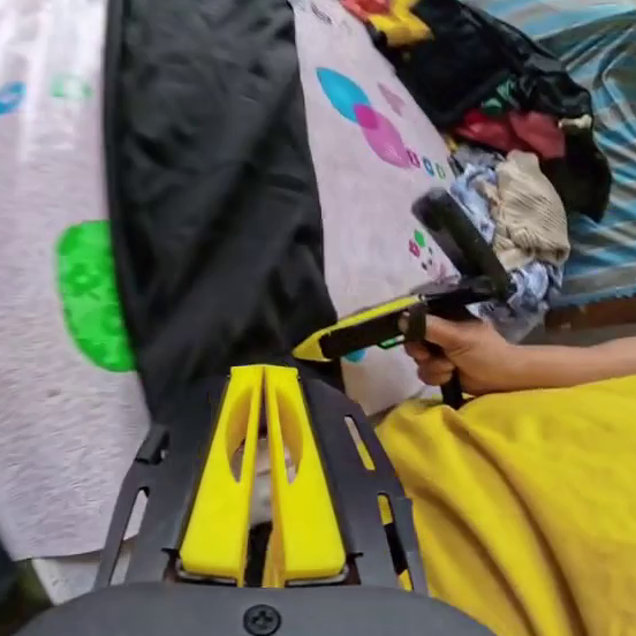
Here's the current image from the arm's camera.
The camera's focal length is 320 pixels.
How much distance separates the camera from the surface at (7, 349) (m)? I'd say 0.155 meters.
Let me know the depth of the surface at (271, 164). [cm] It's about 35.6 centimeters away.
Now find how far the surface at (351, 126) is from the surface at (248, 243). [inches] It comes to 14.4 inches.
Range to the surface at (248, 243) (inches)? The surface at (248, 243) sits about 12.3 inches away.
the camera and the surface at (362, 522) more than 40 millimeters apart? yes
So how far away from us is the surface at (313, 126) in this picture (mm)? I'd say 458 millimeters.
